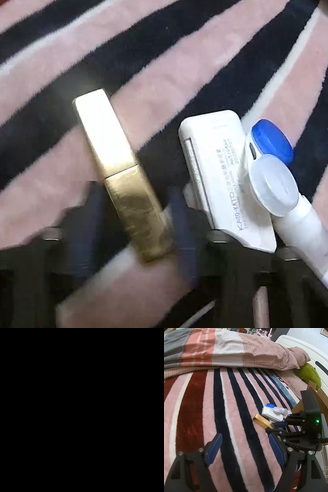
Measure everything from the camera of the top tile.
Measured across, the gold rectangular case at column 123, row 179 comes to 19 millimetres.
